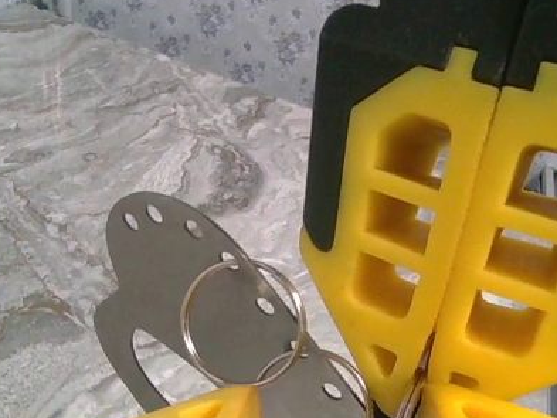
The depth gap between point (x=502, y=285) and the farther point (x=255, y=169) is 19 inches.
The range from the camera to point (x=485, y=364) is 3 inches.
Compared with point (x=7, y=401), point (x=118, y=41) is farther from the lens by 15 inches.
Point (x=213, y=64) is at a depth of 31 inches.
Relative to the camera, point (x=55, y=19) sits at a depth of 29 inches.
